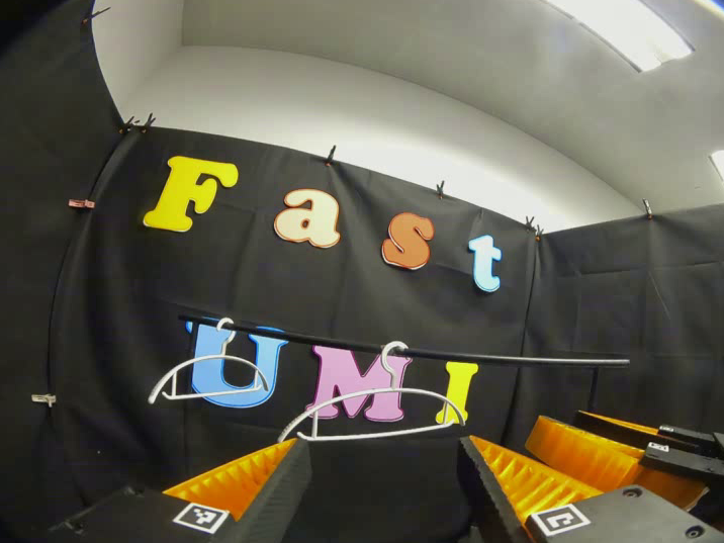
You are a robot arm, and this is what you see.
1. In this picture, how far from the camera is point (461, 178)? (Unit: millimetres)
1776
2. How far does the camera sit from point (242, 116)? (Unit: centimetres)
145.3
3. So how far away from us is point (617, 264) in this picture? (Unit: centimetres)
101.0
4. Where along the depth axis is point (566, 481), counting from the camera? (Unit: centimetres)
7.3
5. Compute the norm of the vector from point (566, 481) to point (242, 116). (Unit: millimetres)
1857
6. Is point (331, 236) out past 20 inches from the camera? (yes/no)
yes
